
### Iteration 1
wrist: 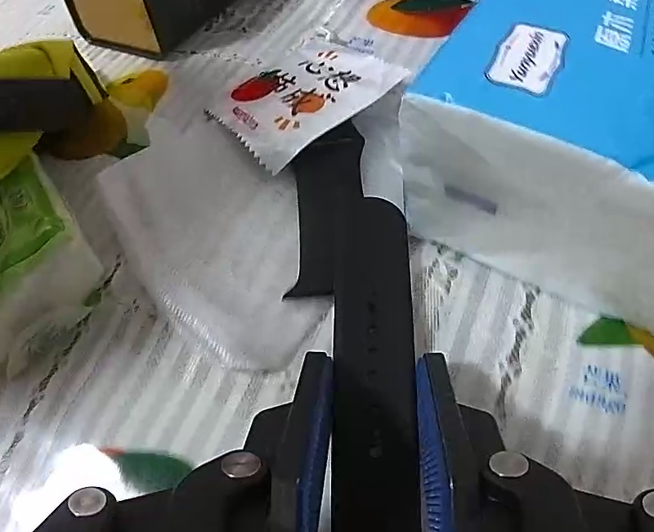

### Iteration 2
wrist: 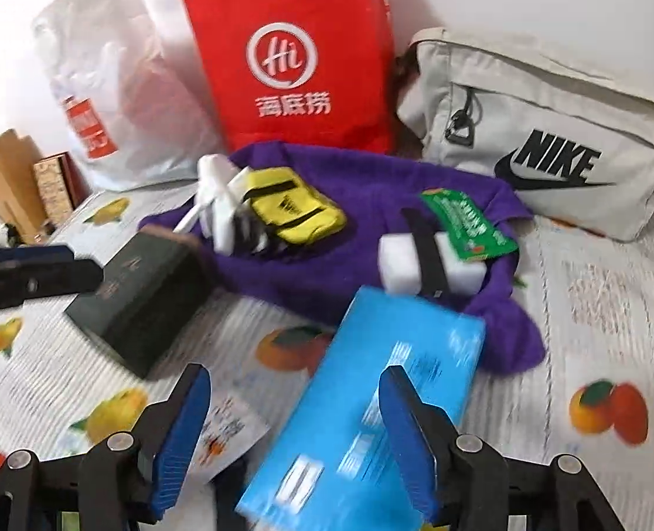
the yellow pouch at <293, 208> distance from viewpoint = 36.0 cm
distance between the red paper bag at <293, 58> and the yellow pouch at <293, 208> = 18.3 cm
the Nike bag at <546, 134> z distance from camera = 29.7 cm
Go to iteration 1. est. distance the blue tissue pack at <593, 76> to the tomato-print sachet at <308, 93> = 10.3 cm
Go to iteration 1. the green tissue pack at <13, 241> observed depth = 13.1 cm
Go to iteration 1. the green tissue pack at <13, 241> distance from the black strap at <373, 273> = 10.8 cm
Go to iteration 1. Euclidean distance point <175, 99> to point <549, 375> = 18.1 cm
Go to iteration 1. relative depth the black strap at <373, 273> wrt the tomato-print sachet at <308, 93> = -3.8 cm
